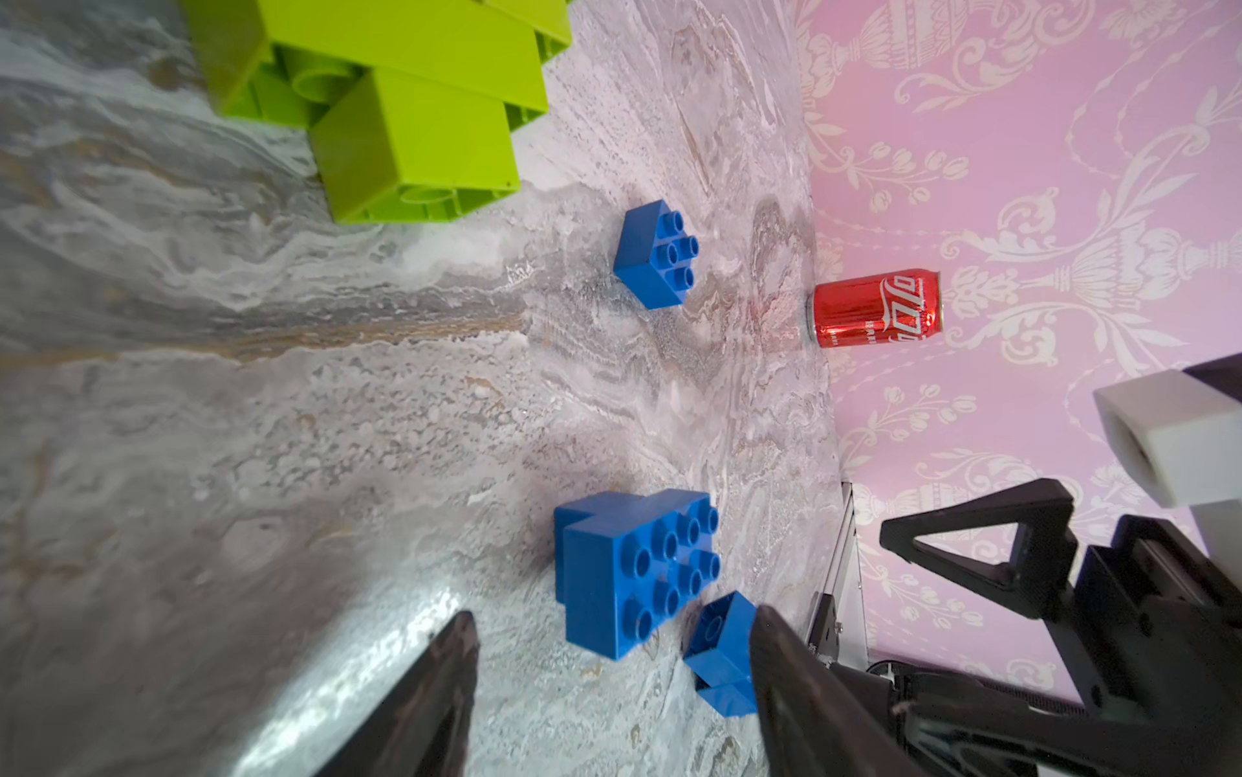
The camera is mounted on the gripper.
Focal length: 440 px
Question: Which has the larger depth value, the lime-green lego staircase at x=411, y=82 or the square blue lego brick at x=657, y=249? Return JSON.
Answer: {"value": "square blue lego brick"}

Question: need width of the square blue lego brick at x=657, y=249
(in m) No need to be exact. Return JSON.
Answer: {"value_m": 0.03}

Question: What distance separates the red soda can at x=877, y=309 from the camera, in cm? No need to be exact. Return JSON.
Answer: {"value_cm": 42}

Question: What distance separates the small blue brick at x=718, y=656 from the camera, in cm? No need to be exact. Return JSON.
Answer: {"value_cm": 21}

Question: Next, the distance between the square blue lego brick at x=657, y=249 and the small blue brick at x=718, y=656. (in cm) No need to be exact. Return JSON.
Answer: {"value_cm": 18}

